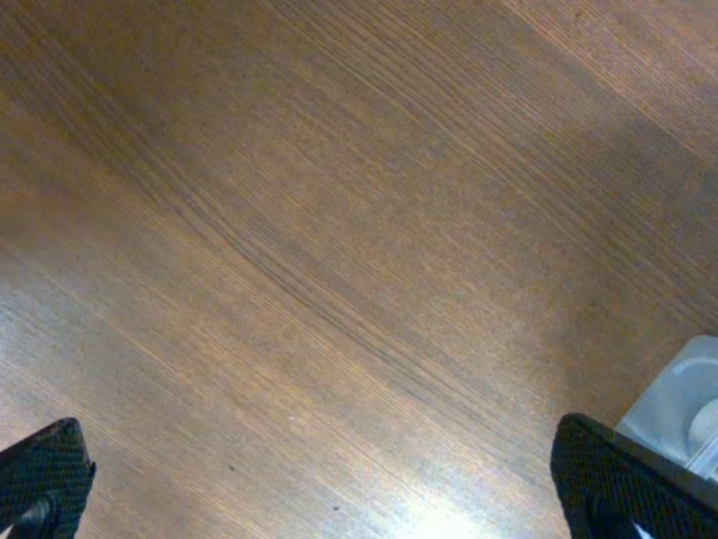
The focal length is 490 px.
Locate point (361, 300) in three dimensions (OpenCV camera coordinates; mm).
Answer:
(1, 24, 376)

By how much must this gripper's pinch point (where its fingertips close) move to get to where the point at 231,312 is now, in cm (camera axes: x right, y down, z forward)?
(-9.3, -0.1, 27.9)

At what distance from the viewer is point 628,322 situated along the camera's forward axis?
1.259 feet

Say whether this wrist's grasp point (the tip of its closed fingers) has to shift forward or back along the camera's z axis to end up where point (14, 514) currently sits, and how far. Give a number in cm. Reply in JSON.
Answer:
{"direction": "back", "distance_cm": 2.6}

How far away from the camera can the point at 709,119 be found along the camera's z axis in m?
0.373

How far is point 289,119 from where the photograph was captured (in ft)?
1.192

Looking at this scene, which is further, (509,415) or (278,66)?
(509,415)

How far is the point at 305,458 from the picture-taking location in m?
0.386

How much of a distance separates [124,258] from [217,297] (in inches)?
3.12

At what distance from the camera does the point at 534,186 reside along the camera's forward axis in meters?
0.373

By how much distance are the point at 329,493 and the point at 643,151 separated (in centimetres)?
35.6

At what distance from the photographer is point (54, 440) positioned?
8.0cm

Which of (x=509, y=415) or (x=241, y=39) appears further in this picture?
(x=509, y=415)

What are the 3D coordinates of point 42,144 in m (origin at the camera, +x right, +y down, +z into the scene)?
(-0.246, -0.097, 0.359)

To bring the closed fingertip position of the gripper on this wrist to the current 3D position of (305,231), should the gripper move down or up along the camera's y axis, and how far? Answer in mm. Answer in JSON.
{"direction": "up", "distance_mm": 63}

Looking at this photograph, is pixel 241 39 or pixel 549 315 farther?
pixel 549 315

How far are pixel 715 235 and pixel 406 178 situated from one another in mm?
236

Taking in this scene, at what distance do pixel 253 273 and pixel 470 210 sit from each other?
172 millimetres

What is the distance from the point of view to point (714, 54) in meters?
0.369

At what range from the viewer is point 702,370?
0.346 metres

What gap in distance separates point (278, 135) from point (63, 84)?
171mm

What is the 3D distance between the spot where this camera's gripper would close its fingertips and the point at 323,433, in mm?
306

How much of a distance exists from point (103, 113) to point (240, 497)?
0.323 meters

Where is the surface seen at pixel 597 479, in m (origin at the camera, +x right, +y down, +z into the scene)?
(0.040, 0.035, 0.083)

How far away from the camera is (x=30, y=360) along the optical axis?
0.373 metres
